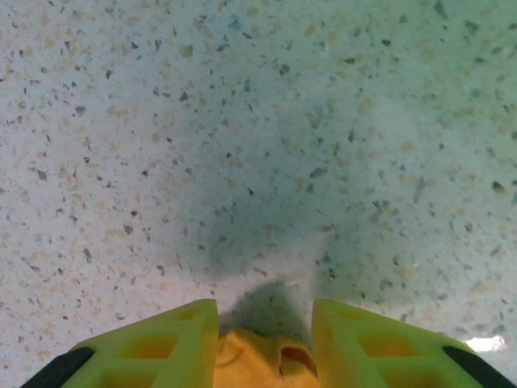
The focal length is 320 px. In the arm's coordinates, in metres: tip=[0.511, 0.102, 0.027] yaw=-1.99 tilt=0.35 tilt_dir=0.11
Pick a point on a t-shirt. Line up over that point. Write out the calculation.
T-shirt: at (258, 359)
Where the gripper would land: (269, 298)
Error right in the picture ≈ -0.002 m
Error up in the picture ≈ -0.017 m
Picture right, in the arm's axes = (cos(yaw), sin(yaw)) = (cos(-1.99), sin(-1.99)) = (-0.407, -0.913)
Picture up, in the arm's axes = (-sin(yaw), cos(yaw)) = (0.913, -0.407)
Move = error right × picture right + error up × picture up = -0.002 × (-0.407, -0.913) + (-0.017) × (0.913, -0.407) = (-0.015, 0.009) m
Goal = tip + move = (0.511, 0.102) + (-0.015, 0.009) = (0.496, 0.111) m
Length of the move = √((-0.015)² + 0.009²) = 0.017 m
Lined up before moving (within 0.02 m)? 0.017 < 0.02, so yes
